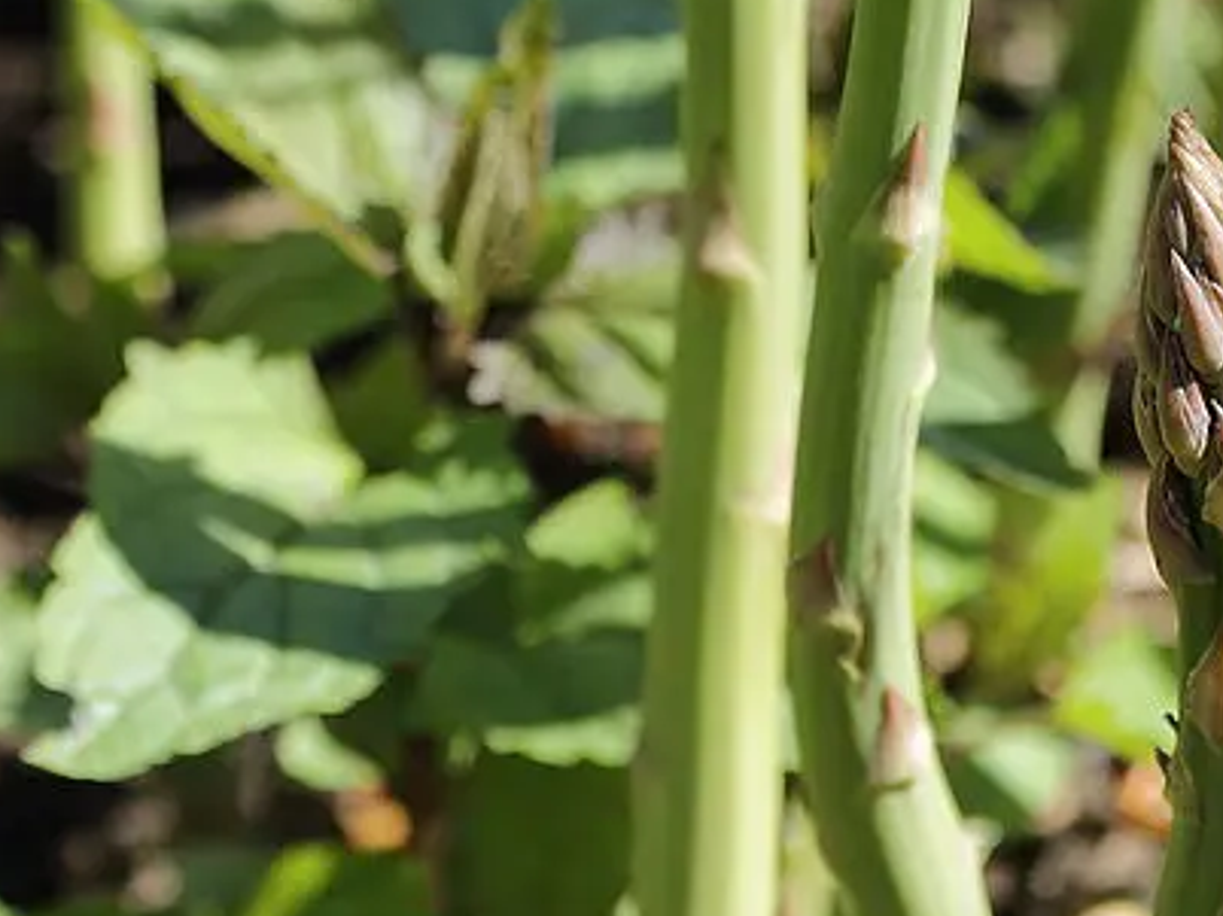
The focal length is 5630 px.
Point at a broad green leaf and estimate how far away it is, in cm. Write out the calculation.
Position in the image: (247, 561)
Edge pixels: (44, 680), (497, 430)
Apparent size = √((497 - 44)² + (680 - 430)²) = 517 px
Actual size ≈ 4.5 cm
Depth = focal length · actual size / apparent size = 5630 · 4.5 / 517 = 49.0 cm
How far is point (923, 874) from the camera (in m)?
0.462
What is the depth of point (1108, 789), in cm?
63.8
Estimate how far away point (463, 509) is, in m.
0.497
